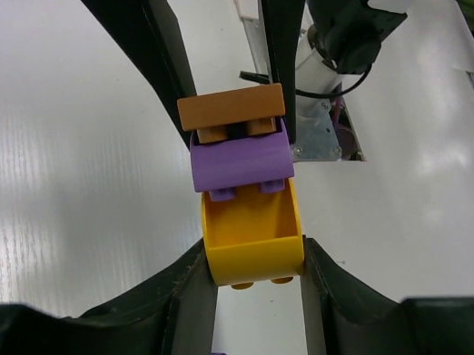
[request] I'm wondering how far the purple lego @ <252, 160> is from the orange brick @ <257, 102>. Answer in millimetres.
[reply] ~18 millimeters.
